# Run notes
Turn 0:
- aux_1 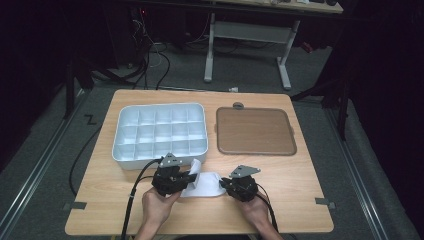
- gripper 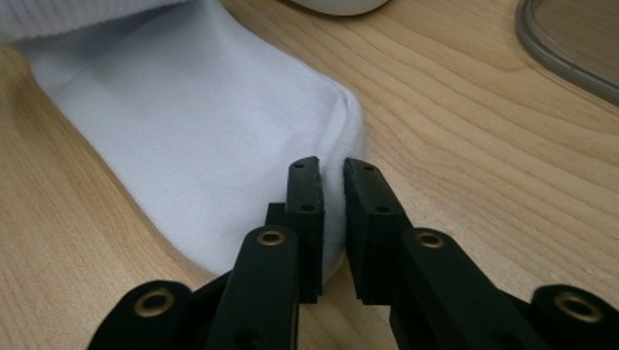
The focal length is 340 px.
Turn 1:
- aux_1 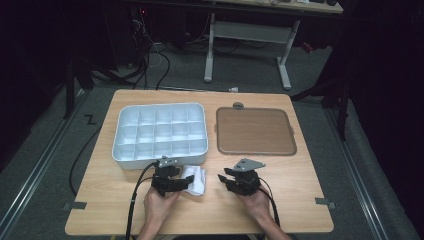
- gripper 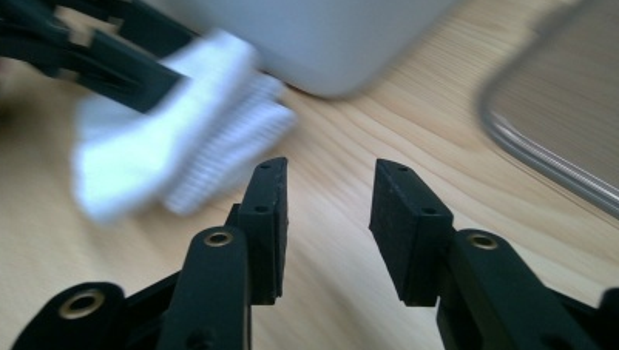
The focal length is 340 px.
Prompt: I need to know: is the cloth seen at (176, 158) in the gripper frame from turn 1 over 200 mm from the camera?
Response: no

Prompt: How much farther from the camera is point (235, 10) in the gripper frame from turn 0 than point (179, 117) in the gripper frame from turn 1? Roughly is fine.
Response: 28 mm

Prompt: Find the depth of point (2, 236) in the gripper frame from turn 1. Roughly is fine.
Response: around 152 mm

